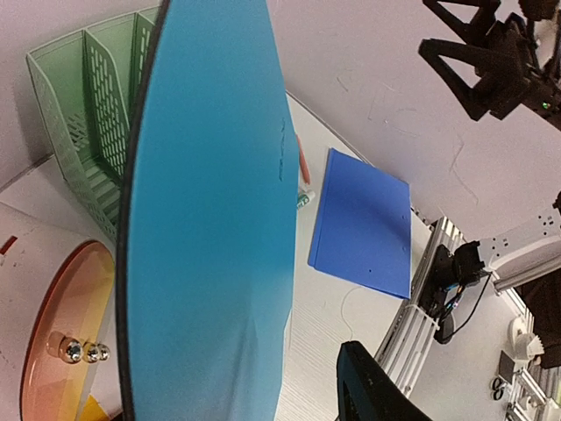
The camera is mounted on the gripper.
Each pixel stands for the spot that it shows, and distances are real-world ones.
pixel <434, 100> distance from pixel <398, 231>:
316 millimeters
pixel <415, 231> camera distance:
702 millimeters
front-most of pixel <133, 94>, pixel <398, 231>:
pixel <133, 94>
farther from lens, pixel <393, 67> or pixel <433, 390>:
pixel <393, 67>
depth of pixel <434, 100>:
579 millimeters
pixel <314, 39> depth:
663 millimeters
